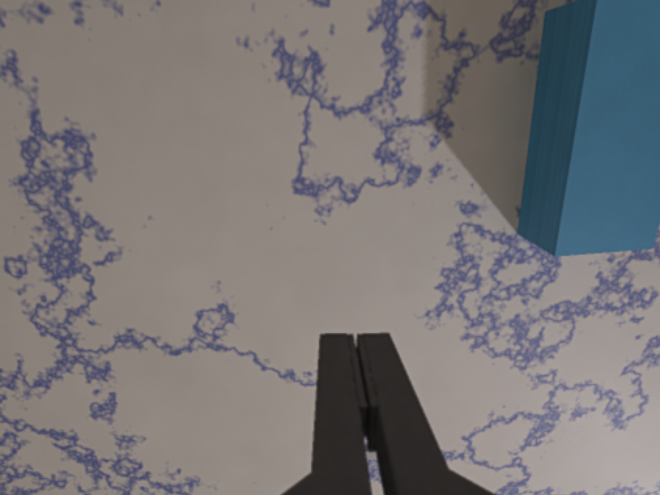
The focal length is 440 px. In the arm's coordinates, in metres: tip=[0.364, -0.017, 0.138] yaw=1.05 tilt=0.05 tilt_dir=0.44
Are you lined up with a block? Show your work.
Block: pixel (610, 116)
Where the gripper would land: (325, 229)
Offset right in the image ≈ 0.108 m
Offset up in the image ≈ 0.054 m
Image right, in the arm's axes = (cos(yaw), sin(yaw)) = (cos(1.05), sin(1.05)) = (0.498, 0.867)
Image up, in the arm's axes = (-sin(yaw), cos(yaw)) = (-0.867, 0.498)
Move = offset right × image right + offset up × image up = 0.108 × (0.498, 0.867) + 0.054 × (-0.867, 0.498) = (0.007, 0.121) m
New position = tip + move = (0.364, -0.017) + (0.007, 0.121) = (0.371, 0.104) m
Distance to move = √(0.007² + 0.121²) = 0.121 m
Lined up (within 0.02 m)? 0.121 ≥ 0.02, so no
